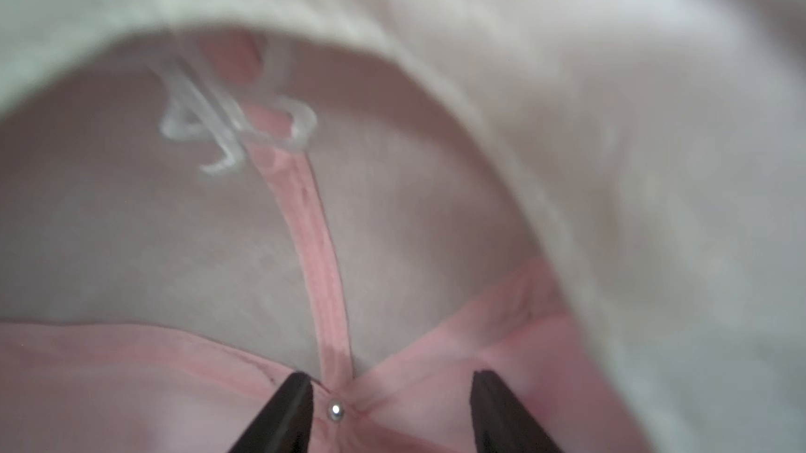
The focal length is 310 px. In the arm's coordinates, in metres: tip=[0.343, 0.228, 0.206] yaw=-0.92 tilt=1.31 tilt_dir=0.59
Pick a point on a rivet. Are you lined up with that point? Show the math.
Rivet: pixel (335, 408)
Where the gripper would land if lowered vertically: (364, 417)
Offset right in the image ≈ -0.010 m
Offset up in the image ≈ 0.003 m
Image right, in the arm's axes = (cos(yaw), sin(yaw)) = (cos(-0.92), sin(-0.92)) = (0.606, -0.796)
Image up, in the arm's axes = (-sin(yaw), cos(yaw)) = (0.796, 0.606)
Move = offset right × image right + offset up × image up = -0.010 × (0.606, -0.796) + 0.003 × (0.796, 0.606) = (-0.004, 0.010) m
New position = tip + move = (0.343, 0.228) + (-0.004, 0.010) = (0.339, 0.238) m
Length of the move = √((-0.004)² + 0.010²) = 0.011 m
Lined up (within 0.02 m)? 0.011 < 0.02, so yes
